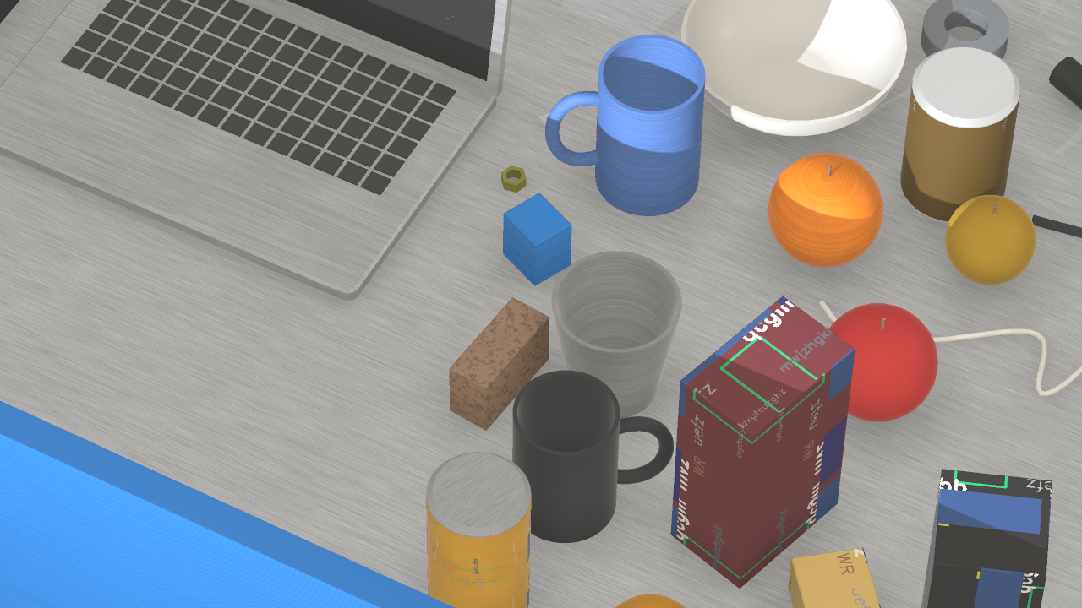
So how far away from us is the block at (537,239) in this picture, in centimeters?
280 centimetres

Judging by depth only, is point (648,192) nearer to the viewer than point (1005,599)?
no

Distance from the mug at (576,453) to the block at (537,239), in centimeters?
23 centimetres

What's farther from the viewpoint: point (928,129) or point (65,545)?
point (928,129)

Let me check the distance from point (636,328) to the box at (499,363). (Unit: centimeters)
11 centimetres

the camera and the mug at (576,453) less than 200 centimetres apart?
no

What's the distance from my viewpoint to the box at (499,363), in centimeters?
273 centimetres

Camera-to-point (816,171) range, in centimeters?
281 centimetres

